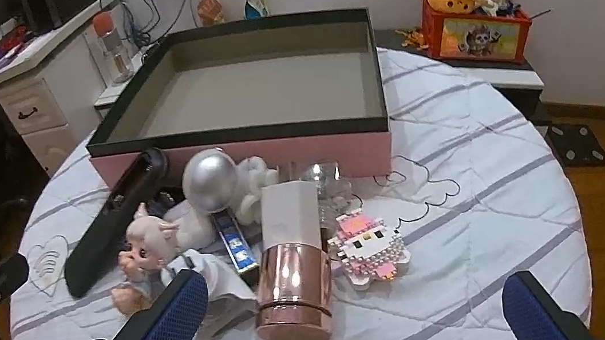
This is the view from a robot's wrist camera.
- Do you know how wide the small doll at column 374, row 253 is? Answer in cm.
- 4.2 cm
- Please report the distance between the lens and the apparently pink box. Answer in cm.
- 39.2 cm
